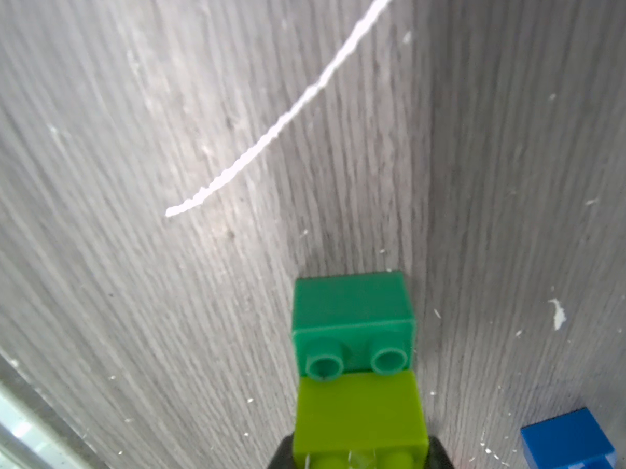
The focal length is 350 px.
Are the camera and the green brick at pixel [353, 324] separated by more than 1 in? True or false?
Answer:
true
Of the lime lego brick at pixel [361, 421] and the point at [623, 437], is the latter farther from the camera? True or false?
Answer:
true
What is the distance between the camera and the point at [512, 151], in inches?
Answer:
3.1 in
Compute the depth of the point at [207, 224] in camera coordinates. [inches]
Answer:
3.6 in
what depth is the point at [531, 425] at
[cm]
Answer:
14.1 cm
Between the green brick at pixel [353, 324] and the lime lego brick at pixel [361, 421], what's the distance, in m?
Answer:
0.020 m
